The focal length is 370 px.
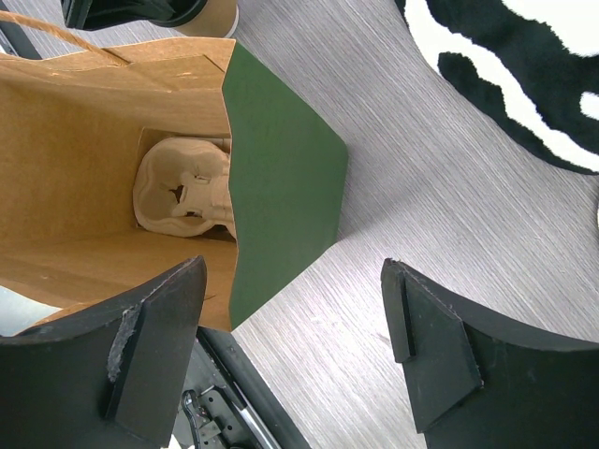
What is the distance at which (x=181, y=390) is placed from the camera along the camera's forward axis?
0.393 feet

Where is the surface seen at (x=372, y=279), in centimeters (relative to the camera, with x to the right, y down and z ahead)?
(7.6, 5.9, 39.4)

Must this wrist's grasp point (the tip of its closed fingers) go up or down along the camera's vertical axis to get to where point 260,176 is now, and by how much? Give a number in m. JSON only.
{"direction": "up", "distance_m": 0.039}

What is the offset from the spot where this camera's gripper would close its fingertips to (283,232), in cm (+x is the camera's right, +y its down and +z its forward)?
(-0.6, -1.4, 3.9)

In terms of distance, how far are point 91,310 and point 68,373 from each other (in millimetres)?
33

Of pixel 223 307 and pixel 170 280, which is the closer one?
pixel 170 280

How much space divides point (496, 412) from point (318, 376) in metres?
0.375

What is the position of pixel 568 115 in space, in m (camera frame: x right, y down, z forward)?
(0.214, -0.087, 0.290)

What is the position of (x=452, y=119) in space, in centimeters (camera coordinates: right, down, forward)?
(15.1, -10.5, 36.4)

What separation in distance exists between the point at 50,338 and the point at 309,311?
1.184 ft

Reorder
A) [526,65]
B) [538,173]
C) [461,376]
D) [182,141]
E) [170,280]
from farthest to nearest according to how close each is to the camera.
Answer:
1. [182,141]
2. [538,173]
3. [526,65]
4. [170,280]
5. [461,376]

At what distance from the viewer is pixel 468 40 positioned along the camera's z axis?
32.5 centimetres

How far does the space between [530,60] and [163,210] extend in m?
0.375

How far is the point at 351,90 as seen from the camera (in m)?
0.386

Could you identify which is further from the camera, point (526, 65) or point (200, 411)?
point (200, 411)

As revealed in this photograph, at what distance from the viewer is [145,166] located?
0.394 metres

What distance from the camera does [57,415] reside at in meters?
0.062

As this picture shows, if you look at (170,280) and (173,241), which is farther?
(173,241)

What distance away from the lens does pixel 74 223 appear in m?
0.318

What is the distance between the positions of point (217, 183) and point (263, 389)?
0.250 m

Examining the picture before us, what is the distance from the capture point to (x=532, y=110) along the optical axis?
316 millimetres

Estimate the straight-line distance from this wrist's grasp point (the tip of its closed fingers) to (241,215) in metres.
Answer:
0.030

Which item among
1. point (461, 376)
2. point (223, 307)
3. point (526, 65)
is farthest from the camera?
point (526, 65)

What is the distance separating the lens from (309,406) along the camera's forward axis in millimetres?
421

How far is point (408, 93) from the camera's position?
0.372 meters

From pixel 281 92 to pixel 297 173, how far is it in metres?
0.049

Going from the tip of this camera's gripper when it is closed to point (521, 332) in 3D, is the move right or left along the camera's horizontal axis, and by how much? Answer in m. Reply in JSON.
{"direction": "right", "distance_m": 0.049}
